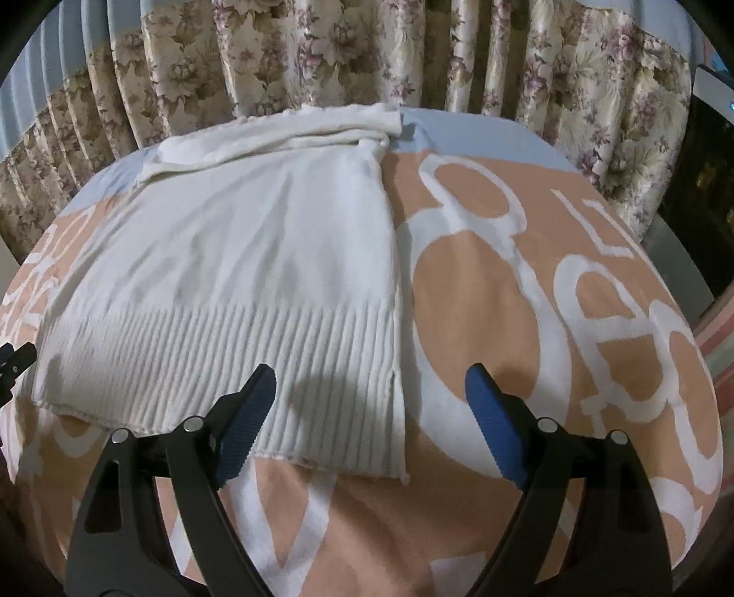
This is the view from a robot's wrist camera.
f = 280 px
point (388, 252) z-depth:
18cm.
depth of point (242, 404):
8cm.
closer one (point (343, 509), point (529, 295)):
Point (343, 509).
